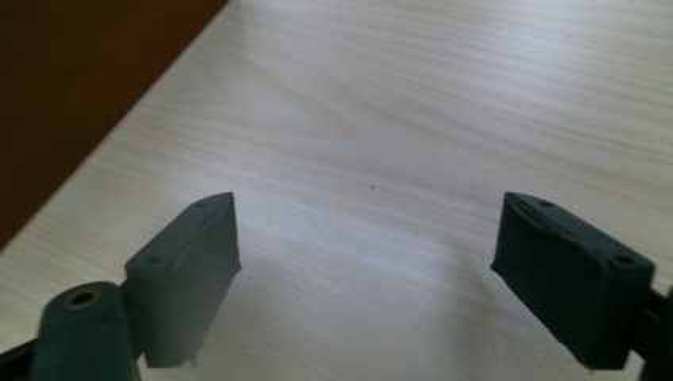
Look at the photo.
For the log: distance between the surface at [535, 126] and the box wall at pixel [70, 96]? 178 mm.
For the log: distance between the surface at [626, 232] and the surface at [146, 177]? 176 mm.
For the log: distance between the surface at [275, 188] and the surface at [500, 272]? 80 mm.
For the log: distance between the surface at [481, 253] and the surface at [470, 262]? 5 mm.
